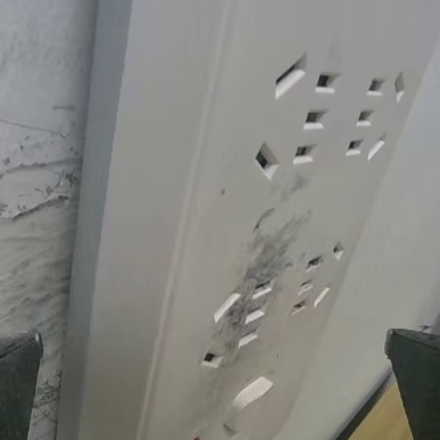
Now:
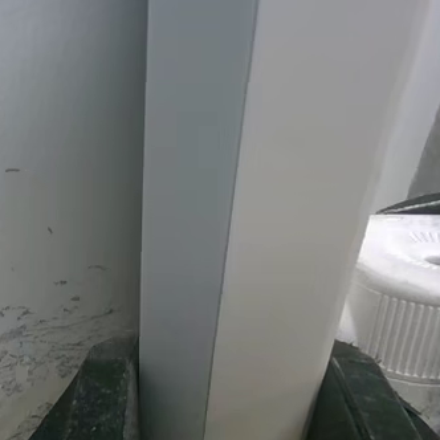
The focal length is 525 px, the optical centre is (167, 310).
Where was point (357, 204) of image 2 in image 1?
moved
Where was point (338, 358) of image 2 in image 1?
on the gripper
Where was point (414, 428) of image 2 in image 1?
on the gripper
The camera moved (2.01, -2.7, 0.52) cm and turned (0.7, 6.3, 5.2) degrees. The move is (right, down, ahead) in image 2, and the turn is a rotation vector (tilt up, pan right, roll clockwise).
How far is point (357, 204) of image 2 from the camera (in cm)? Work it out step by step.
Same point in image 1: it moved, so can't triangulate
Depth by eye ≈ 6.5 cm
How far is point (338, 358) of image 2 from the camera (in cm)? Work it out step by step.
Same point in image 1: it moves with the camera, so can't triangulate
Depth by eye ≈ 8.1 cm
